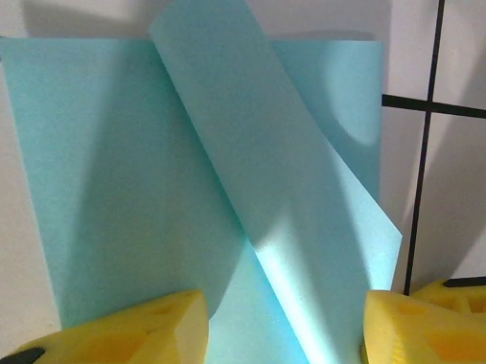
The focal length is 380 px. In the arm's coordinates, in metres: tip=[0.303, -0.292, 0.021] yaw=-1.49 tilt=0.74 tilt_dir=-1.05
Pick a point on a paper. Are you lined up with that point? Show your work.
Paper: pixel (260, 187)
Spot straight below the gripper: (252, 288)
Error right in the image ≈ -0.001 m
Error up in the image ≈ 0.029 m
Image right, in the arm's axes = (cos(yaw), sin(yaw)) = (cos(-1.49), sin(-1.49)) = (0.081, -0.997)
Image up, in the arm's axes = (-sin(yaw), cos(yaw)) = (0.997, 0.081)
Move = error right * image right + error up * image up = -0.001 * (0.081, -0.997) + 0.029 * (0.997, 0.081) = (0.029, 0.003) m
New position = tip + move = (0.303, -0.292) + (0.029, 0.003) = (0.332, -0.289) m
Length of the move = sqrt(0.029^2 + 0.003^2) = 0.029 m
Lined up (within 0.02 m)? 0.029 >= 0.02, so no
